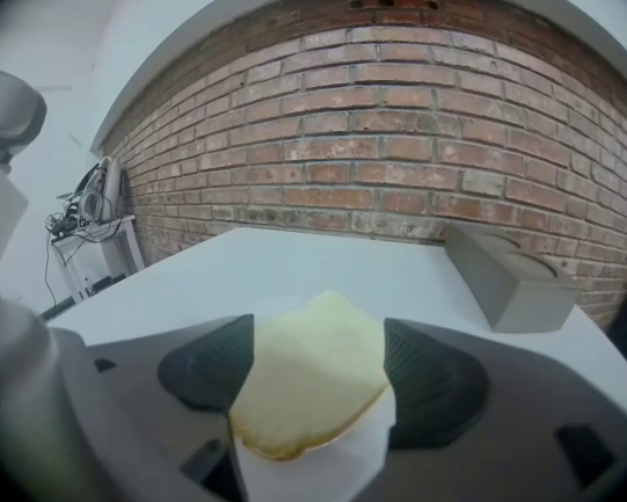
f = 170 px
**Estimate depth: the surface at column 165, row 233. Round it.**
74 centimetres

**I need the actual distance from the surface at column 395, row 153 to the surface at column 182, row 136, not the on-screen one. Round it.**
71 centimetres

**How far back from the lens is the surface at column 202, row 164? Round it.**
50 centimetres

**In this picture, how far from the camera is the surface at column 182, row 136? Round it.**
48 centimetres

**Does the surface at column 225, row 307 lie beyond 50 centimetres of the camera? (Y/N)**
N

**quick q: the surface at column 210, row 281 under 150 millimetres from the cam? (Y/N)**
N

